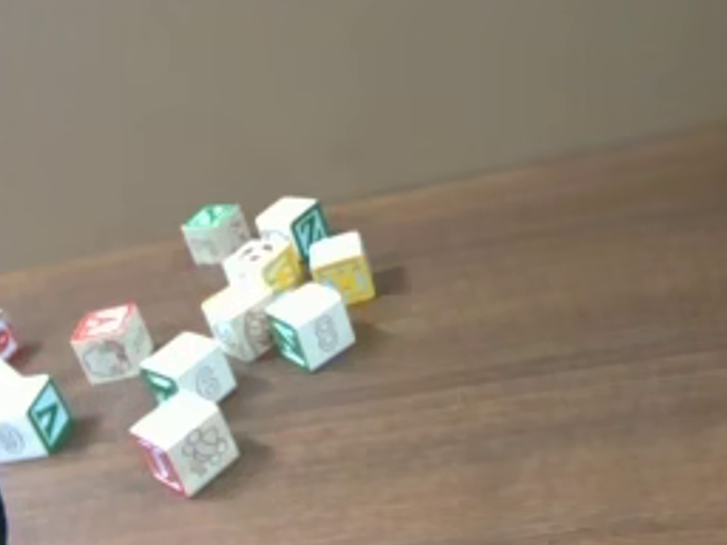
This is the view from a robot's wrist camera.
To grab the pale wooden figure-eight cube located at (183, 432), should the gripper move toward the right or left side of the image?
left
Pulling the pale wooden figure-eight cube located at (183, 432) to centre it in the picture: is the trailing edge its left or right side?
left
